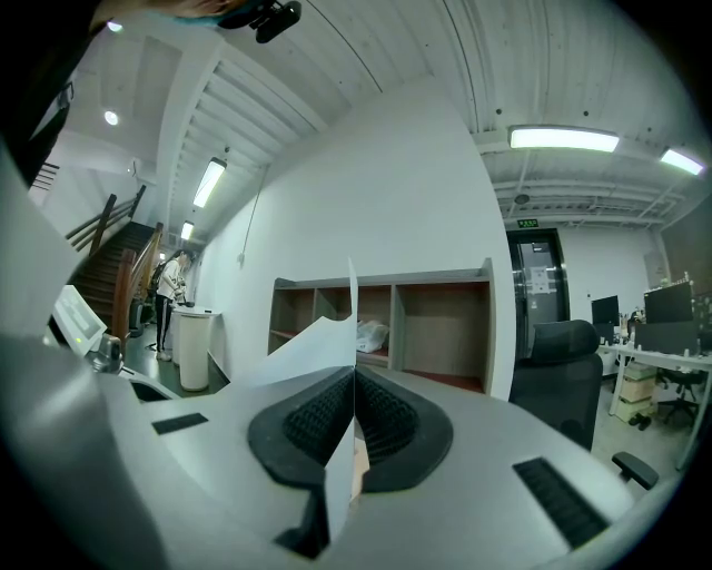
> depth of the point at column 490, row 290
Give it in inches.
13.1 inches
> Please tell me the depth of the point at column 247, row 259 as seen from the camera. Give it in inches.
58.0 inches
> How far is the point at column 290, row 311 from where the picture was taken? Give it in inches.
34.7 inches
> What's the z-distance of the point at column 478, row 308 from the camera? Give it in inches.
17.1 inches
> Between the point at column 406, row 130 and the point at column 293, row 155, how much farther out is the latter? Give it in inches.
28.6 inches
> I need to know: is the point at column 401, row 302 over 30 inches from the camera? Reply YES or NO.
NO
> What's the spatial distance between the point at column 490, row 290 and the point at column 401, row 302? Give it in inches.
9.8 inches
